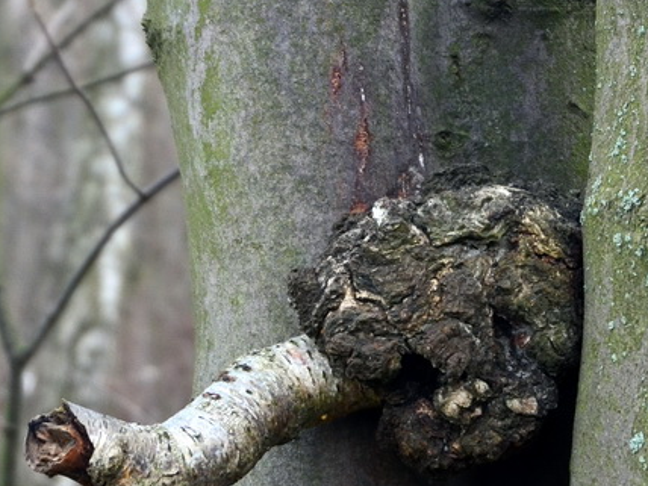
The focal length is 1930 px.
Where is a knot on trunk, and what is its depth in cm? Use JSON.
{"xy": [451, 315], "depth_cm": 99.5}
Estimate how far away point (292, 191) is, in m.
1.023
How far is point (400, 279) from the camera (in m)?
0.993
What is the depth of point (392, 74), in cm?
104.3
